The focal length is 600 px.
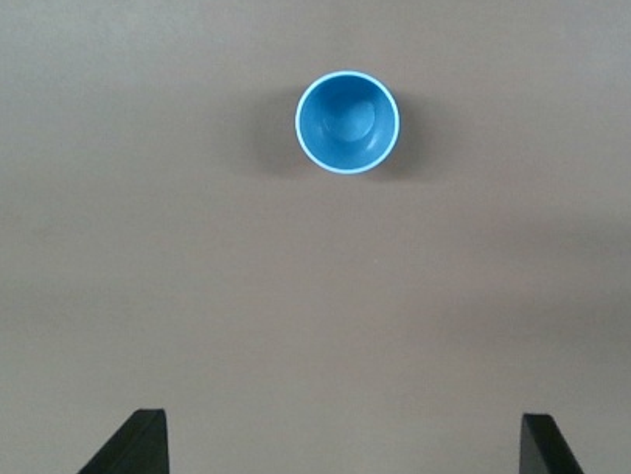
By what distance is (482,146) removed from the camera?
55.4 cm

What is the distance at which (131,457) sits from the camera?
0.448ft

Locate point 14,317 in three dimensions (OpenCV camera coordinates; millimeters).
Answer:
(-295, 79, 637)

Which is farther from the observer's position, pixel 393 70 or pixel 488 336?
pixel 488 336

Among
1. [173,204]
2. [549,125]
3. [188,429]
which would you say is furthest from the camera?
[188,429]

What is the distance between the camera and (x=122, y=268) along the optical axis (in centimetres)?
61.5

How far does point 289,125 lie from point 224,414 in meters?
0.306

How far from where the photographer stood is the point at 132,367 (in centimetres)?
64.1

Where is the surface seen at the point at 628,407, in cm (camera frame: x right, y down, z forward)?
(32.9, 18.1, 60.5)

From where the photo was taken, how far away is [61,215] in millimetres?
607

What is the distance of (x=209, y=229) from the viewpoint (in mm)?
598

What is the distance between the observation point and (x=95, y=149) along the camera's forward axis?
0.588 meters

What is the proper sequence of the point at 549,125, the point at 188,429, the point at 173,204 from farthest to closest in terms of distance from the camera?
the point at 188,429, the point at 173,204, the point at 549,125

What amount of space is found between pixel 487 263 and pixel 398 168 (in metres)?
0.129

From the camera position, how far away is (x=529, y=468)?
0.138 metres

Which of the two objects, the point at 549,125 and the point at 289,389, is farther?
the point at 289,389

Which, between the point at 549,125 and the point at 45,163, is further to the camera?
the point at 45,163

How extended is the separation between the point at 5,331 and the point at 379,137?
1.390ft

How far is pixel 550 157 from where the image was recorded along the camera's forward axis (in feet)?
1.806

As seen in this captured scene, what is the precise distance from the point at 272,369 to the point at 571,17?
0.447 m

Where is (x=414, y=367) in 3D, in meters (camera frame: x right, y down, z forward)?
(0.102, 0.133, 0.615)

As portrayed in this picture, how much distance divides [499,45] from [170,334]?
42.7 cm
